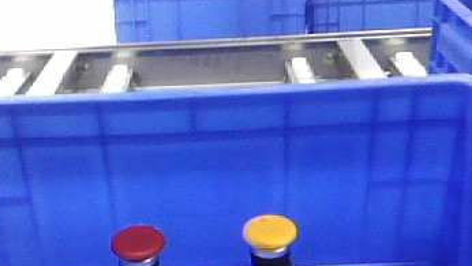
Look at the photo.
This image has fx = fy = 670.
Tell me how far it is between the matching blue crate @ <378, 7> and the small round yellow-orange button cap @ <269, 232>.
1399mm.
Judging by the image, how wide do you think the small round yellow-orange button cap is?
37mm.
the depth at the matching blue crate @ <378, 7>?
1698mm.
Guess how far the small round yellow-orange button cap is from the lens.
469mm.
